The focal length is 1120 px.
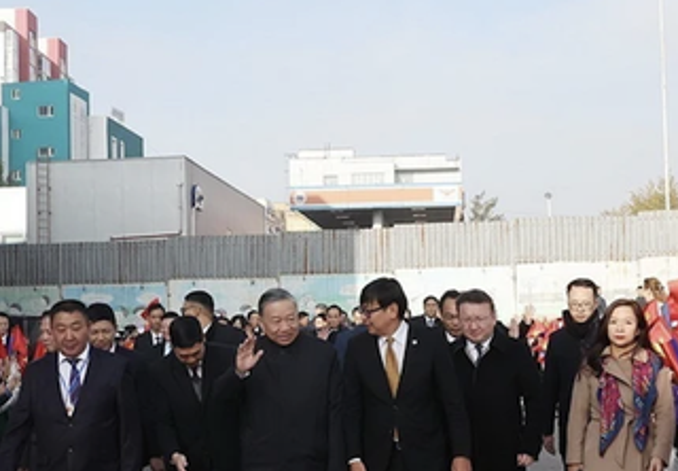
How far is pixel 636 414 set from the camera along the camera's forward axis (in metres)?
6.73

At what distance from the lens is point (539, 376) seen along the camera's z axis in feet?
25.4

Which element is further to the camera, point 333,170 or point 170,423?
point 333,170

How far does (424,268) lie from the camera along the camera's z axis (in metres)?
31.8

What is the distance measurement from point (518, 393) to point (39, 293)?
2783 centimetres

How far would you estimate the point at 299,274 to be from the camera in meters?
32.0

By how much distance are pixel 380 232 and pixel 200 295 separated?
23.2 meters

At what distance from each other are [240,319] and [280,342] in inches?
575

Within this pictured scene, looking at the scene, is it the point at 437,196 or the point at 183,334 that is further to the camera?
the point at 437,196

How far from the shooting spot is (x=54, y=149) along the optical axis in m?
75.7

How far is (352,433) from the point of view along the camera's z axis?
253 inches

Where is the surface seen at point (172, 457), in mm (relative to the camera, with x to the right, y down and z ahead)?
(-1075, 1432, 7134)

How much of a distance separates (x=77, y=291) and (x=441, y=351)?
27852mm

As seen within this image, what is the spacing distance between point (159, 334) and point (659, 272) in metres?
21.3

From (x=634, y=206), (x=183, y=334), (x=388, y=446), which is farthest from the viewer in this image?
(x=634, y=206)

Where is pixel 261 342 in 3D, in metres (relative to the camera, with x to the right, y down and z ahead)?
(-0.45, 0.62, 6.42)

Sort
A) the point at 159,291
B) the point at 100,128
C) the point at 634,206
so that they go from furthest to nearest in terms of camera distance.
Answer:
the point at 100,128
the point at 634,206
the point at 159,291

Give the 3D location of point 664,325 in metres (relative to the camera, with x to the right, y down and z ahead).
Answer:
(2.77, 0.78, 9.72)

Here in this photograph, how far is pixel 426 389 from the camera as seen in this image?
643 centimetres

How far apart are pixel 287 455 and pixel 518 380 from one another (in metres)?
2.04

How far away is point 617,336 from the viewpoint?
691 centimetres

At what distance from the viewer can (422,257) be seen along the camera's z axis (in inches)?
1259

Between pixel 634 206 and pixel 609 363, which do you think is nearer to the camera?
pixel 609 363
